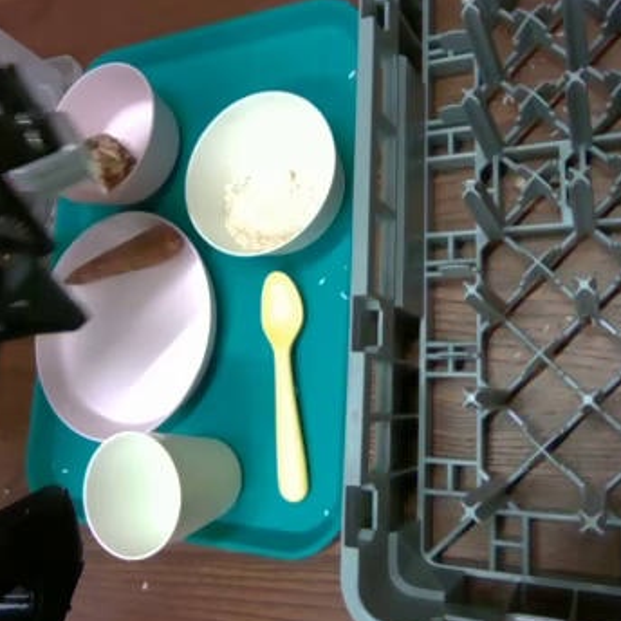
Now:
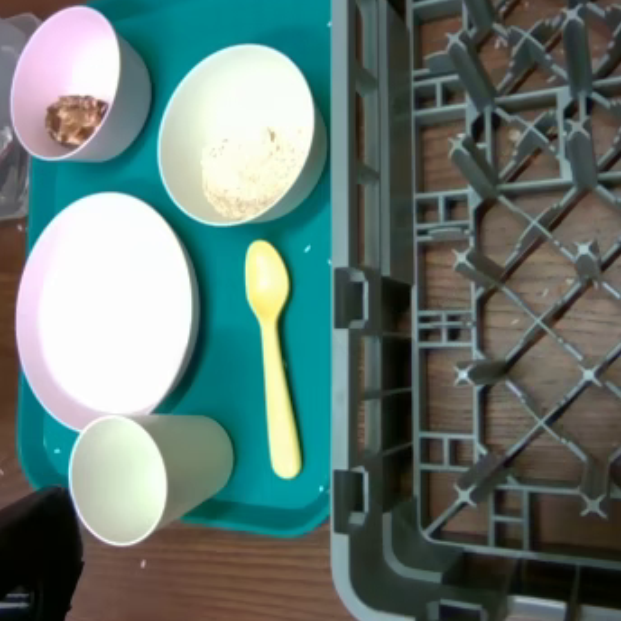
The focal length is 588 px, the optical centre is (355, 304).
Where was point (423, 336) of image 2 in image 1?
[430, 366]
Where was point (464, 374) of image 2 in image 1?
[472, 397]
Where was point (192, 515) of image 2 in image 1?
[197, 536]
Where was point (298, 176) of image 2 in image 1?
[317, 213]
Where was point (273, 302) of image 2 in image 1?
[287, 331]
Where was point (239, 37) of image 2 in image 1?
[266, 84]
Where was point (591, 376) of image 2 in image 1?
[590, 400]
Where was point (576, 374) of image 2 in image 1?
[575, 403]
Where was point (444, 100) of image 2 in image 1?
[455, 148]
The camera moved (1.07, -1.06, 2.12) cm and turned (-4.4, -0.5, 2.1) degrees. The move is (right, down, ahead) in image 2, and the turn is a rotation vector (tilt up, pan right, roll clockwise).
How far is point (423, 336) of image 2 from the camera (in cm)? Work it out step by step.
Same point in image 1: (430, 366)
Lens distortion: small
With the camera's turn undone = (430, 366) rotated by (4.4, 0.5, -2.1) degrees = (436, 318)
Parallax in y = 318 − 336 = -18 px
Pixels from centre = 318 − 304 = 14 px
Depth = (focal length × move down − pixels from centre × move ahead) / parallax = (588 × (-1.06) − 14 × 2.12) / (-18) = (-623.28 − 29.68) / (-18) = -652.96 / (-18) = 36.3 cm
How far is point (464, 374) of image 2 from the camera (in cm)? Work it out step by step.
Same point in image 1: (472, 397)
Lens distortion: small
With the camera's turn undone = (472, 397) rotated by (4.4, 0.5, -2.1) degrees = (479, 347)
Parallax in y = 347 − 374 = -27 px
Pixels from centre = 347 − 304 = 43 px
Depth = (focal length × move down − pixels from centre × move ahead) / parallax = (588 × (-1.06) − 43 × 2.12) / (-27) = (-623.28 − 91.16) / (-27) = -714.44 / (-27) = 26.5 cm
